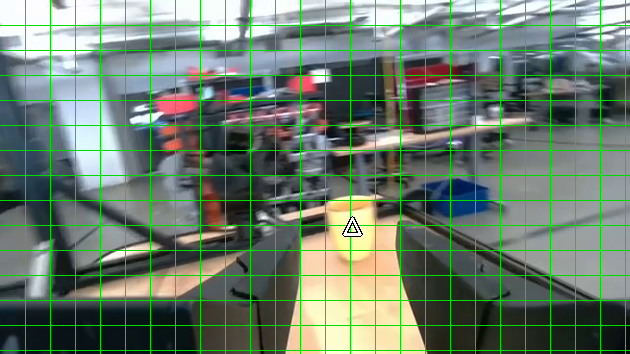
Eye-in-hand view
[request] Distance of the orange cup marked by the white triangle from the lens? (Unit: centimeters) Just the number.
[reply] 55.2
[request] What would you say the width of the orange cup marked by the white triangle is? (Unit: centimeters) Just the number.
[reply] 8.5
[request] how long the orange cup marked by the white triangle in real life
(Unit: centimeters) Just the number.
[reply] 12.1
